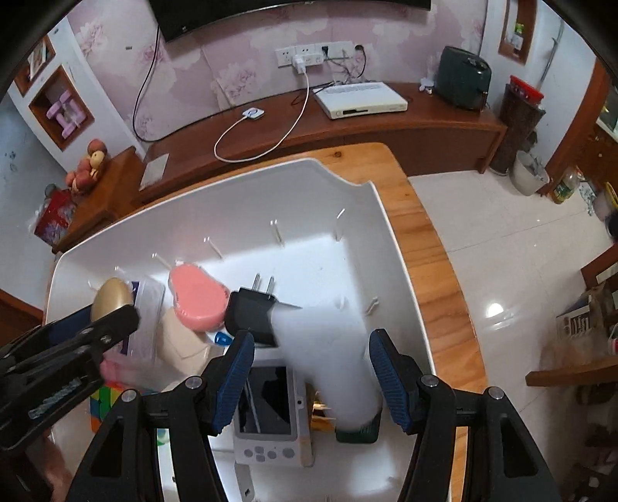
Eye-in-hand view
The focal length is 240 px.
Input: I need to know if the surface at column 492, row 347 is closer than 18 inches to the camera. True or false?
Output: false
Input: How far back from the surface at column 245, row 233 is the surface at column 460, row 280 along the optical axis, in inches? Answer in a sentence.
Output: The additional distance from the camera to the surface at column 460, row 280, beyond the surface at column 245, row 233, is 25.1 inches.
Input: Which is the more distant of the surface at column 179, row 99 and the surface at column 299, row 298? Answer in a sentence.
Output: Between the surface at column 179, row 99 and the surface at column 299, row 298, the object deeper in the scene is the surface at column 179, row 99.
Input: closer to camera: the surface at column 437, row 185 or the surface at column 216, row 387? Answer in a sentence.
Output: Of the surface at column 437, row 185 and the surface at column 216, row 387, the shallower in depth is the surface at column 216, row 387.
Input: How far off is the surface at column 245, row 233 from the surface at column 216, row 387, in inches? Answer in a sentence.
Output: The vector from the surface at column 216, row 387 to the surface at column 245, row 233 has a length of 5.4 inches.
